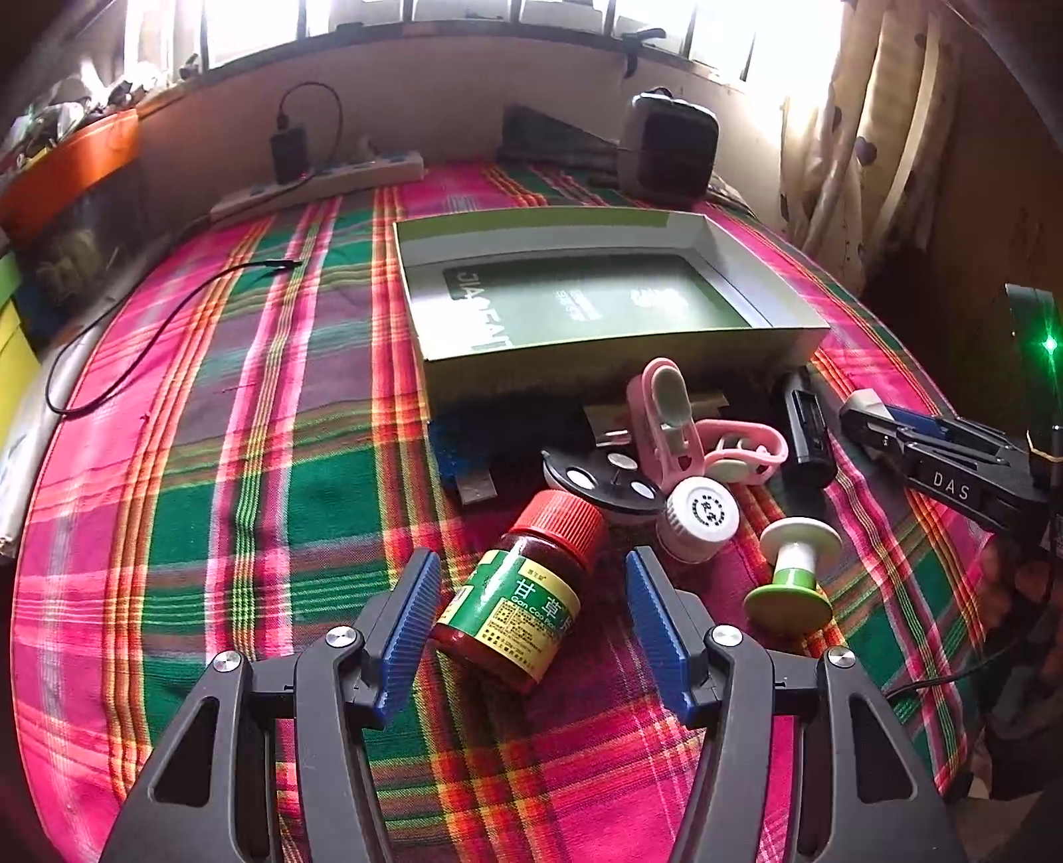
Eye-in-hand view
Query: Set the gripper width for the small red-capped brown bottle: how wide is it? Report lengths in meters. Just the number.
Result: 0.030
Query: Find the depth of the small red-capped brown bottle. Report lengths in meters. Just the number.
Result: 0.092
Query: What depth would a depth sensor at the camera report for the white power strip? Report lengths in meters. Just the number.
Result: 0.337
